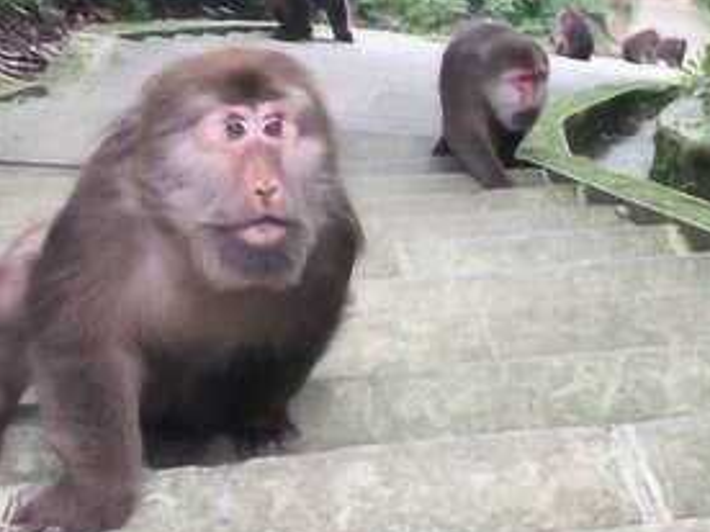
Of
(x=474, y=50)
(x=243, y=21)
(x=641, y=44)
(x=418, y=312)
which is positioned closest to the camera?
(x=418, y=312)

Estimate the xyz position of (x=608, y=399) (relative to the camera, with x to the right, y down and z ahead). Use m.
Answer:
(0.50, 0.26, 2.85)

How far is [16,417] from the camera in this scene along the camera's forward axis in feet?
9.55

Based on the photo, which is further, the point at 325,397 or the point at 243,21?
the point at 243,21

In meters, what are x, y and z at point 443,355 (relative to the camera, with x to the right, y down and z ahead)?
(0.21, 0.21, 3.37)

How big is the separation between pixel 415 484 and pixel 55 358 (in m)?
0.65

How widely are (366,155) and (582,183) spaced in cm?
184

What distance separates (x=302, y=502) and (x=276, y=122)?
67 cm

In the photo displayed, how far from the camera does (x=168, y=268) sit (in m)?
2.56

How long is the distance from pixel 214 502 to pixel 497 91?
185 inches

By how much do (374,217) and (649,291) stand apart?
180cm

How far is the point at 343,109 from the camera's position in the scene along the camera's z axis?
9039 mm

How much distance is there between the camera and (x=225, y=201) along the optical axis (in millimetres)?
2425

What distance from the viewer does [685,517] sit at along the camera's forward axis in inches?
89.3

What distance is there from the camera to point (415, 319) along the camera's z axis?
11.5 ft

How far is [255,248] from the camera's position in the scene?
2.40 meters

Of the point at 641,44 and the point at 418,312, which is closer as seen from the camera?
the point at 418,312

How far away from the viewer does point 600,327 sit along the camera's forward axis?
3.41 metres

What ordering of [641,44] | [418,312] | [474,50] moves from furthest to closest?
[641,44] > [474,50] > [418,312]

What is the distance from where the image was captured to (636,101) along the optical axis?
969 centimetres

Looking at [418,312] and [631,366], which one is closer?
[631,366]

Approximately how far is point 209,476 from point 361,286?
5.05ft

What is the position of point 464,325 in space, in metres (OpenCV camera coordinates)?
(0.26, 0.14, 3.45)
